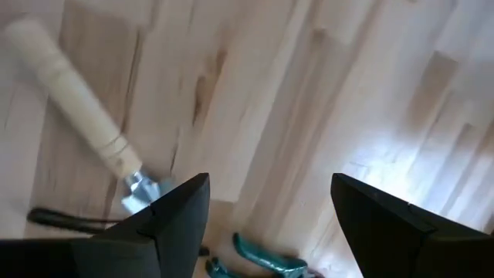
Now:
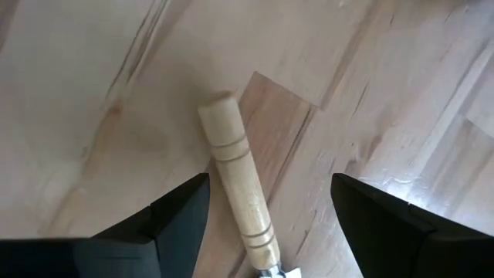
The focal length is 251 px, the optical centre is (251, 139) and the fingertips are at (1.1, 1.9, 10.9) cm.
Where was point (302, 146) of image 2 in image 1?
[141, 68]
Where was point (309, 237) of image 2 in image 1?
[179, 154]
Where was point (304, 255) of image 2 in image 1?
[179, 171]
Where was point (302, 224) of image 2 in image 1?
[167, 142]
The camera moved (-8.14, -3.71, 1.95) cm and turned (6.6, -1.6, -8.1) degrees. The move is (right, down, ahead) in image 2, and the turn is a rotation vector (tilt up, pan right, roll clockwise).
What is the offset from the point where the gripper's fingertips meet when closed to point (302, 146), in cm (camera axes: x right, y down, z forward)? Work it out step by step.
In image 1: (141, 68)
Lens distortion: small
Without the rotation = (141, 68) rotated by (-6.6, 1.6, 8.1) degrees = (161, 85)
Parallax in x = 161 − 302 = -141 px
Pixels from centre = 161 − 251 = -90 px
Depth = (focal length × move right − pixels from centre × move ahead) / parallax = (251 × (-8.14) − (-90) × 1.95) / (-141) = (-2043.14 − (-175.5)) / (-141) = -1867.64 / (-141) = 13.2 cm
Right of the camera = (x − centre x) × depth / focal length = (302 − 251) × 13.2 / 251 = 2.7 cm
Down from the camera = (y − centre y) × depth / focal length = (146 − 139) × 13.2 / 251 = 0.4 cm
From the fingertips = (right, down, depth) − fingertips = (2.7, 0.4, 13.2) − (1.1, 1.9, 10.9) = (1.6, -1.5, 2.3) cm
Between the fingers? no
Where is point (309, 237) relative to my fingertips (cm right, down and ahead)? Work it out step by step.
In image 1: (179, 154)
Lens distortion: small
Without the rotation = (179, 154) rotated by (-6.6, 1.6, 8.1) degrees = (182, 173)
Parallax in x = 182 − 309 = -127 px
Pixels from centre = 182 − 251 = -69 px
Depth = (focal length × move right − pixels from centre × move ahead) / parallax = (251 × (-8.14) − (-69) × 1.95) / (-127) = (-2043.14 − (-134.55)) / (-127) = -1908.59 / (-127) = 15.0 cm
Right of the camera = (x − centre x) × depth / focal length = (309 − 251) × 15.0 / 251 = 3.5 cm
Down from the camera = (y − centre y) × depth / focal length = (237 − 139) × 15.0 / 251 = 5.9 cm
From the fingertips = (right, down, depth) − fingertips = (3.5, 5.9, 15.0) − (1.1, 1.9, 10.9) = (2.4, 4.0, 4.1) cm
Between the fingers? no
